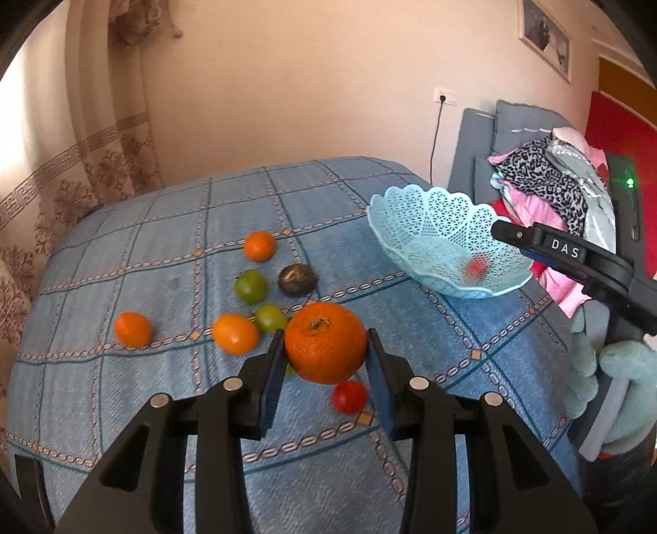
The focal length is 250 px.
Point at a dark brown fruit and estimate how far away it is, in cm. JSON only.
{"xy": [297, 279], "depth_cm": 25.9}
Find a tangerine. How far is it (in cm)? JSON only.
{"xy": [325, 334], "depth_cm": 10.0}
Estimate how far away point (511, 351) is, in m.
0.202
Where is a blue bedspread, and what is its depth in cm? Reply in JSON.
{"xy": [163, 254], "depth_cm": 30.3}
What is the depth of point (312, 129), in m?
1.068
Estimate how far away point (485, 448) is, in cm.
4.5
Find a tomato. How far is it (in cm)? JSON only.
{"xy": [350, 395], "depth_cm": 17.2}
